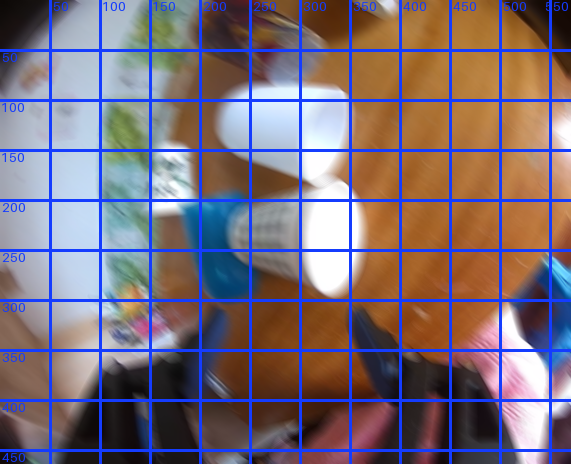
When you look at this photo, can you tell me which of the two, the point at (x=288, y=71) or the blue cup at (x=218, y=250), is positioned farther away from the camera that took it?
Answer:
The blue cup at (x=218, y=250)
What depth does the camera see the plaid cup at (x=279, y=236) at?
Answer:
12.3 cm
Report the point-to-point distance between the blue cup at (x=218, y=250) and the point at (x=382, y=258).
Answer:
13.5 cm
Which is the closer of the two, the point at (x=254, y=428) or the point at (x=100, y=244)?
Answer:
The point at (x=100, y=244)
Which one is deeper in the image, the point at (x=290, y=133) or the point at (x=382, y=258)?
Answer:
The point at (x=382, y=258)
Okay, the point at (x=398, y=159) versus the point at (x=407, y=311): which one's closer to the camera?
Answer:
The point at (x=398, y=159)
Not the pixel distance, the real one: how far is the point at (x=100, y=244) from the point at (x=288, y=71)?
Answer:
50.7 cm
